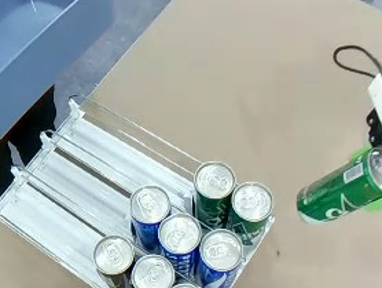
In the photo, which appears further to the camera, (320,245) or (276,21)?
(276,21)

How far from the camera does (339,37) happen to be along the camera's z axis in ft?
3.033

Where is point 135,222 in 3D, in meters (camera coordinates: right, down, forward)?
(-0.068, 0.096, 0.600)

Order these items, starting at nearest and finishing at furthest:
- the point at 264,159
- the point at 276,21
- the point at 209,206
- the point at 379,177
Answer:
the point at 379,177, the point at 209,206, the point at 264,159, the point at 276,21

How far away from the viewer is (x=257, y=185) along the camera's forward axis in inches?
24.27

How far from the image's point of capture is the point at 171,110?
0.833 meters

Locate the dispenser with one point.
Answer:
(72, 166)

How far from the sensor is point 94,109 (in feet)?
2.734

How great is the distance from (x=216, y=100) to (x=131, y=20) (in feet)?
4.695

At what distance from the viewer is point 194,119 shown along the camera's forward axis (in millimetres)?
826

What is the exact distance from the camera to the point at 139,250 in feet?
2.222

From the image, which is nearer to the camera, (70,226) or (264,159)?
(70,226)

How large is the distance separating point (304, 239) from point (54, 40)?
455 mm

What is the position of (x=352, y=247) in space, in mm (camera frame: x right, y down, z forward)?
(252, 149, 724)

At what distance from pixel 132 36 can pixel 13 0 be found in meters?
1.450

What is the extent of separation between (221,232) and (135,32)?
167.8 centimetres

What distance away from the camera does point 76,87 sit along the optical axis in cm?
197.9

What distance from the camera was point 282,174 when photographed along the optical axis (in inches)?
30.73
